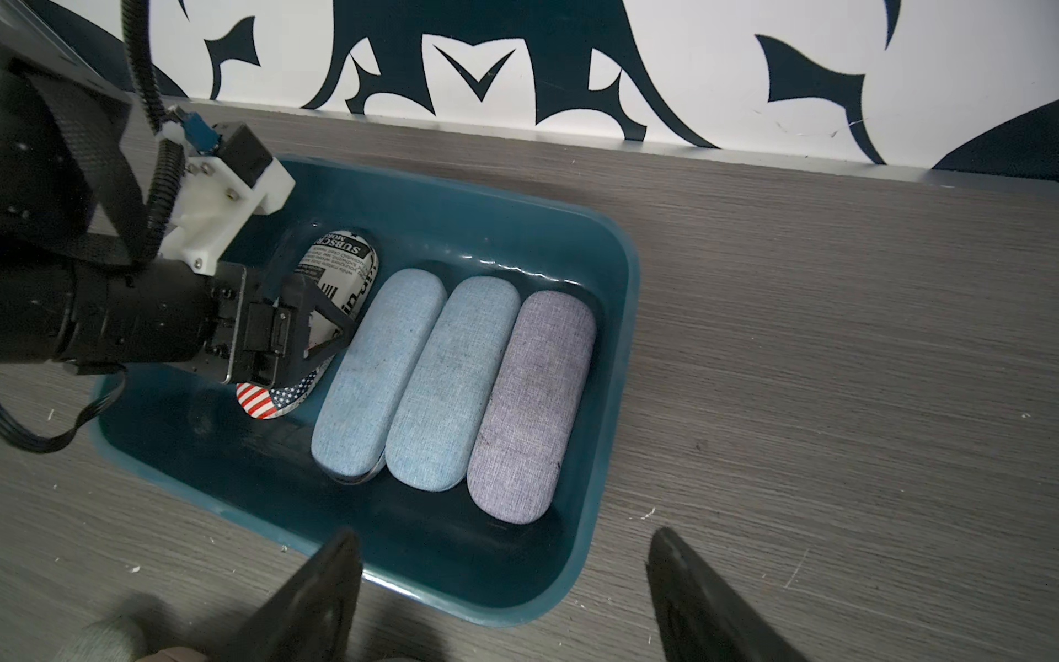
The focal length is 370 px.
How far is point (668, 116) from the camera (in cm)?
36.9
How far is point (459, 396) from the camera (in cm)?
25.4
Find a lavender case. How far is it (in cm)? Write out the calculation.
Location: (532, 402)
Endpoints: (490, 395), (575, 418)
Apparent span = √((575 − 490)² + (418 − 395)²) = 88 px
Real span ≈ 5.8 cm
Distance from the camera = focal length × real span / apparent span = 370 × 5.8 / 88 = 24.4 cm
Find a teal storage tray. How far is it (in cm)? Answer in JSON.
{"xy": [616, 366], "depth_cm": 22.4}
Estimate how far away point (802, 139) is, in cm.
35.6
